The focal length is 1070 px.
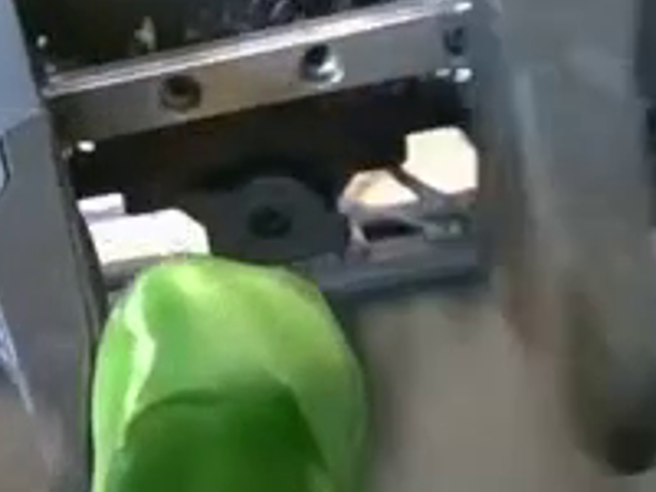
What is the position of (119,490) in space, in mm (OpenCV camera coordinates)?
(-16, 19, 80)

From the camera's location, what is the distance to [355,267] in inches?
24.21

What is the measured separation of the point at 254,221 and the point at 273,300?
9.3 cm

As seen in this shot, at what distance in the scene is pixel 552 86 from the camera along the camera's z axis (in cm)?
12.1

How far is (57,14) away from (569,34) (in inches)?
2.73

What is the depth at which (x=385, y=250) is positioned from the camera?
2.038 feet

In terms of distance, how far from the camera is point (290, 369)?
8.2 cm

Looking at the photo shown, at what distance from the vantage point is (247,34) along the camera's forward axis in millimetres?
158

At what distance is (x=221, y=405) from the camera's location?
8.0 centimetres

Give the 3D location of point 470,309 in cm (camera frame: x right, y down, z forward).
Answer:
(6.9, 3.4, 57.0)

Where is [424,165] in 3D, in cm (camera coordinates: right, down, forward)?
(5.7, -4.9, 71.3)

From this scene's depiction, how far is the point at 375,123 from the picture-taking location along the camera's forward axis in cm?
17.1

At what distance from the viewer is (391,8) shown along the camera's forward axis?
159mm

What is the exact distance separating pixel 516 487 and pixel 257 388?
0.375 m

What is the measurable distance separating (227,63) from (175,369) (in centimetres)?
8.2

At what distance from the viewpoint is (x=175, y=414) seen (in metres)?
0.079
